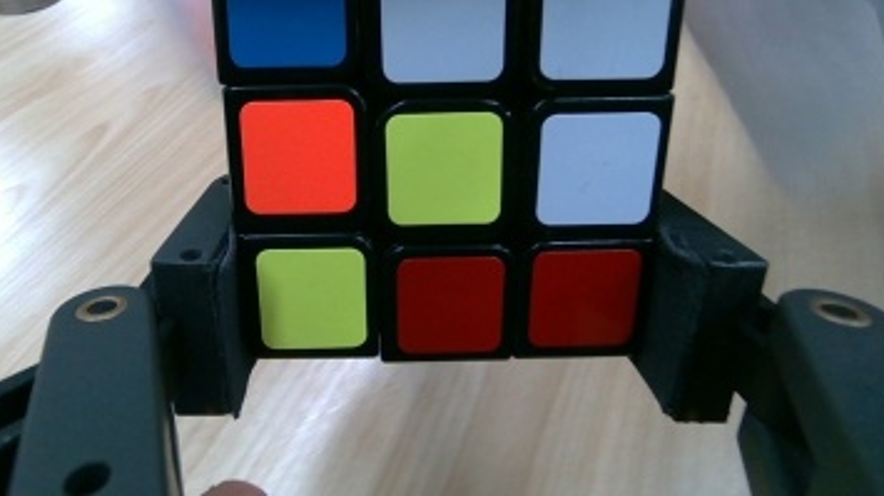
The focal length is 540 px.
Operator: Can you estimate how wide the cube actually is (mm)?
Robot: 16
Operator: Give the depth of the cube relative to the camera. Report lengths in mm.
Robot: 77
